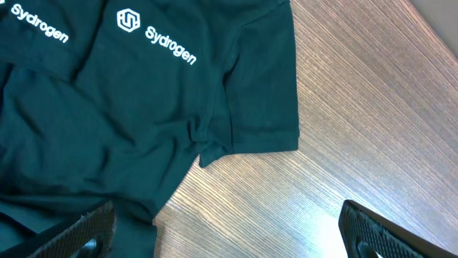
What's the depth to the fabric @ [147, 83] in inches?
9.6 inches
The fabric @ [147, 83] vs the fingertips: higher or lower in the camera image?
higher
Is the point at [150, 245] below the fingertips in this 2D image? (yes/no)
yes
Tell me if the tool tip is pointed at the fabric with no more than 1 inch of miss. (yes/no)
no
